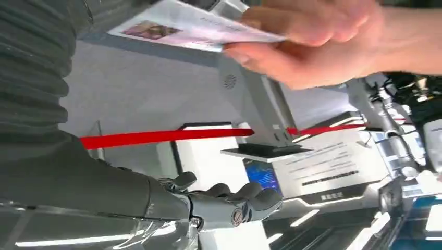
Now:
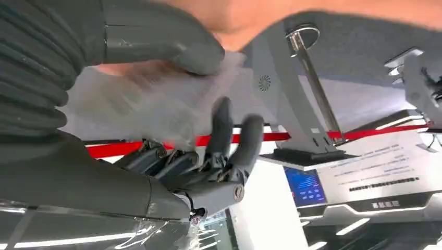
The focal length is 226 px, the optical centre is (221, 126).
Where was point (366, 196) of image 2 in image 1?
[316, 189]
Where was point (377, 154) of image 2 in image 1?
[325, 151]
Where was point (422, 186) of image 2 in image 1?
[361, 178]
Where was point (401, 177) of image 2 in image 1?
[344, 171]
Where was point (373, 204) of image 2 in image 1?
[322, 196]
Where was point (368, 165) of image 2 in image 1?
[318, 162]
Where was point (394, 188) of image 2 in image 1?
[339, 181]
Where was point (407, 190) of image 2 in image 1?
[349, 183]
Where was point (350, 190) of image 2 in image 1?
[302, 184]
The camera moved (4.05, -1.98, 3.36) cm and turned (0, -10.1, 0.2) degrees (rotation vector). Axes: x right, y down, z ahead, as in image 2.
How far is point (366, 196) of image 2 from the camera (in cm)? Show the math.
Same point in image 1: (316, 189)
Lens distortion: small
Without the rotation = (316, 189) rotated by (0, 10.1, -0.2) degrees = (367, 195)
Parallax in x = 367 − 366 = 1 px, too small to triangulate
Depth ≈ 727.6 cm
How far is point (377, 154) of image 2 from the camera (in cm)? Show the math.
Same point in image 1: (325, 151)
Lens distortion: small
Without the rotation = (325, 151) rotated by (0, 10.1, -0.2) degrees = (378, 153)
Parallax in x = 378 − 377 = 1 px, too small to triangulate
Depth ≈ 704.9 cm
